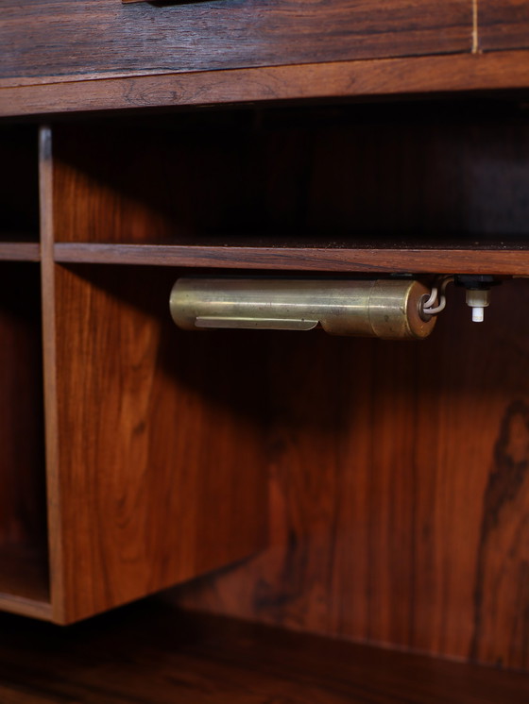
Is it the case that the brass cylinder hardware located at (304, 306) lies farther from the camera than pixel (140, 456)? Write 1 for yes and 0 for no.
0

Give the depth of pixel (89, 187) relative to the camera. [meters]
Approx. 1.210 m.

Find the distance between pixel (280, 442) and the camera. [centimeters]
Approx. 142.7 cm.

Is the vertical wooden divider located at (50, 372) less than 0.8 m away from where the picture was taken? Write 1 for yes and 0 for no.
0

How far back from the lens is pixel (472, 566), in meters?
Approx. 1.326 m.

